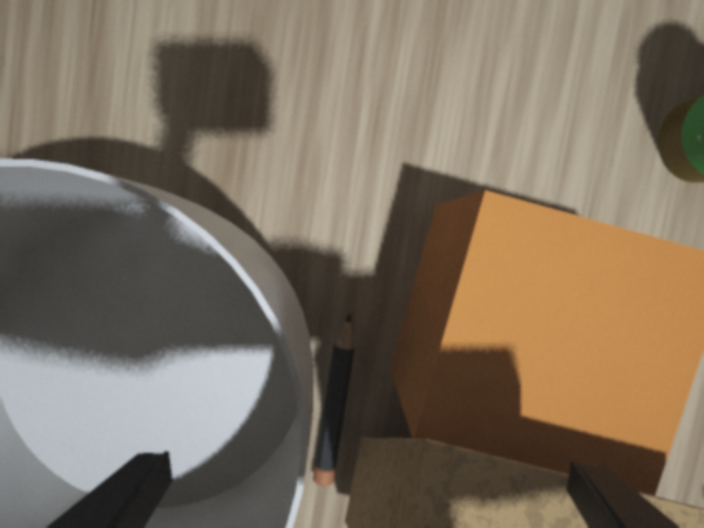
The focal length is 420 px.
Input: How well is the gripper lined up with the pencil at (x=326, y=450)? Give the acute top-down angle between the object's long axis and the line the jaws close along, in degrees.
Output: about 81 degrees
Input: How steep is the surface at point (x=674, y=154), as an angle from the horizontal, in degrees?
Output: about 90 degrees
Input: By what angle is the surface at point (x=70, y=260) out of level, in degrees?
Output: about 0 degrees
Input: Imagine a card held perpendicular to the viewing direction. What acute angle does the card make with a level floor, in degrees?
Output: about 5 degrees
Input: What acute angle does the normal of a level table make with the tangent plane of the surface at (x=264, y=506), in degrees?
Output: about 4 degrees
